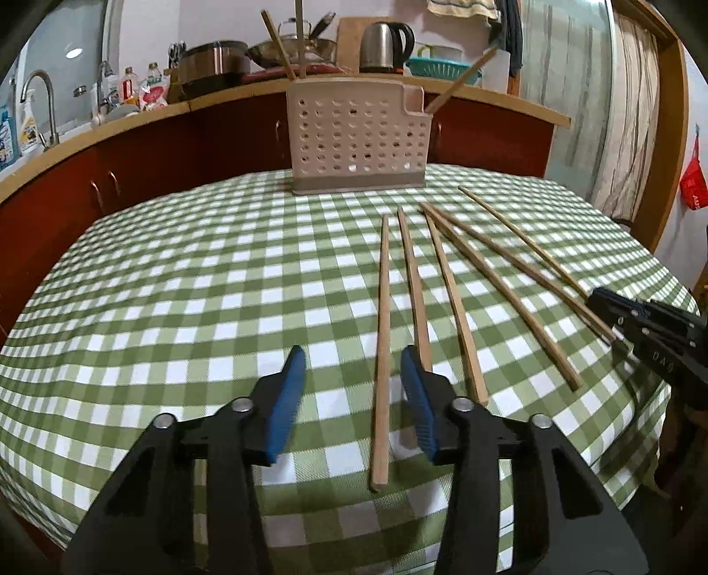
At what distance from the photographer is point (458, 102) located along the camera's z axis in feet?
1.76

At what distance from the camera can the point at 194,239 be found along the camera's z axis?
244 mm

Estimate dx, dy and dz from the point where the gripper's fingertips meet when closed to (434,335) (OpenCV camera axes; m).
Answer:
(0.047, -0.006, 0.023)

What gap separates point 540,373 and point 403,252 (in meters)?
0.14

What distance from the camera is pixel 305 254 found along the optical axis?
22.1 centimetres

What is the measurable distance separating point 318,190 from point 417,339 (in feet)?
0.81

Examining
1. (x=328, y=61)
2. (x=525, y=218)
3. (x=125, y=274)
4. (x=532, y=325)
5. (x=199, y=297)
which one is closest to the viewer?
(x=532, y=325)

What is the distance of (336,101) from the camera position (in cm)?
25.8

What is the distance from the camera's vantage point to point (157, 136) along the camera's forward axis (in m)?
0.53

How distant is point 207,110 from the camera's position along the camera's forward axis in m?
0.62

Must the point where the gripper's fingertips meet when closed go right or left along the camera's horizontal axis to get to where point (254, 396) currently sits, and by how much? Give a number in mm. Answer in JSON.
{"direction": "left", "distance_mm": 34}

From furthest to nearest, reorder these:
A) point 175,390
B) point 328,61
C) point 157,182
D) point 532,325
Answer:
point 328,61, point 157,182, point 532,325, point 175,390

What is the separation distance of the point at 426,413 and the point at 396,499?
47mm

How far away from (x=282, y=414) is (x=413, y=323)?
0.329 ft

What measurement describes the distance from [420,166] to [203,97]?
0.73 metres

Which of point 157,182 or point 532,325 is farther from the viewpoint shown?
point 157,182

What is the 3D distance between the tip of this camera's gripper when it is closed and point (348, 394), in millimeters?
19

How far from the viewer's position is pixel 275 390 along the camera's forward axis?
8.7 centimetres

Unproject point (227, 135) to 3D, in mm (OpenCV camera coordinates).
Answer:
(-387, -461, 677)

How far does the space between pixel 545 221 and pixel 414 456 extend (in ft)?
1.15

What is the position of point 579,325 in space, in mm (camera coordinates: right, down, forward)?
(174, 31, 155)

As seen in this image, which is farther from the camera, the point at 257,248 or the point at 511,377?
the point at 257,248

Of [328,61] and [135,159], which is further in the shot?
[328,61]

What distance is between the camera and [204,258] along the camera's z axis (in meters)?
0.22

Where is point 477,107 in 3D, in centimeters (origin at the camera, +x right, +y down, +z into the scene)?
(31.4, -45.3, 53.3)

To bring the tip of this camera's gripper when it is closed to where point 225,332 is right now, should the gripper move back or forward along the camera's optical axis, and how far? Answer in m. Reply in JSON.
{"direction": "forward", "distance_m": 0.022}

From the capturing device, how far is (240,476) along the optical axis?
0.162 ft
